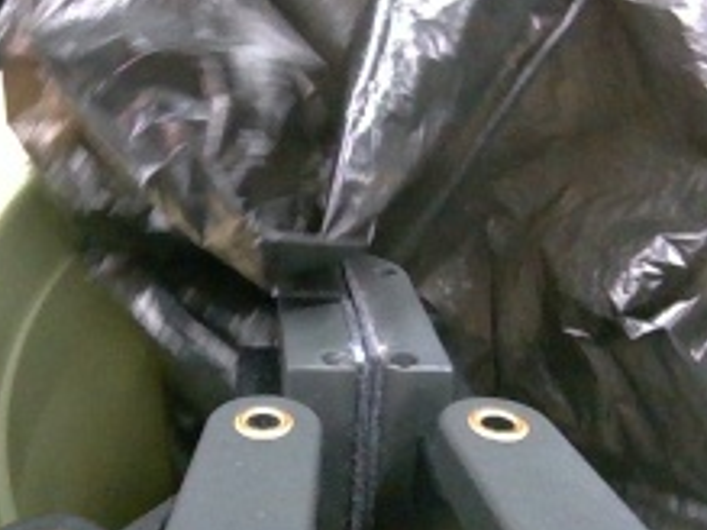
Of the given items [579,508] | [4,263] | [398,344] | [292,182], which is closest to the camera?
[579,508]

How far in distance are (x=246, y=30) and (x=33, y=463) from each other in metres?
0.123

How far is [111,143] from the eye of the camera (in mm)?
117

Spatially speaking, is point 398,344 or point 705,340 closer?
point 398,344

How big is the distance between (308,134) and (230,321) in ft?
0.129

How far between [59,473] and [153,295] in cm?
7.6

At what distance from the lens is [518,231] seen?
14.5cm

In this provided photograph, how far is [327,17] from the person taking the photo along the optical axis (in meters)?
0.143

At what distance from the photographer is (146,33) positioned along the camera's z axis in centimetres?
12.2

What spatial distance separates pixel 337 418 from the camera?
85mm

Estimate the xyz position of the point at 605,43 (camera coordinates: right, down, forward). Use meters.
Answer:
(0.047, -0.042, 0.138)

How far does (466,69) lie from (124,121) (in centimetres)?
5.9

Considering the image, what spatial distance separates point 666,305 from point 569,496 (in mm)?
76

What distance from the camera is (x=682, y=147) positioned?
0.142 meters

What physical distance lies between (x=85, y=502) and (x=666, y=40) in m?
0.181

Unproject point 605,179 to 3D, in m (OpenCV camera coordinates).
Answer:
(0.049, -0.017, 0.144)

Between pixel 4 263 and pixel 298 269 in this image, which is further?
pixel 4 263

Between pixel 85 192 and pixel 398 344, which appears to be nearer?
pixel 398 344

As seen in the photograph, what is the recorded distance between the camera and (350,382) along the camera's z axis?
8.4 centimetres

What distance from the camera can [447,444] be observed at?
2.86 inches

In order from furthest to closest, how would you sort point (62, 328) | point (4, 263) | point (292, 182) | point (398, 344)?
point (62, 328), point (4, 263), point (292, 182), point (398, 344)

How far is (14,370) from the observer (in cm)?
17.2

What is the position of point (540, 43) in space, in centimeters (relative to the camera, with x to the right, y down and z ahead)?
(3.4, -4.0, 13.2)
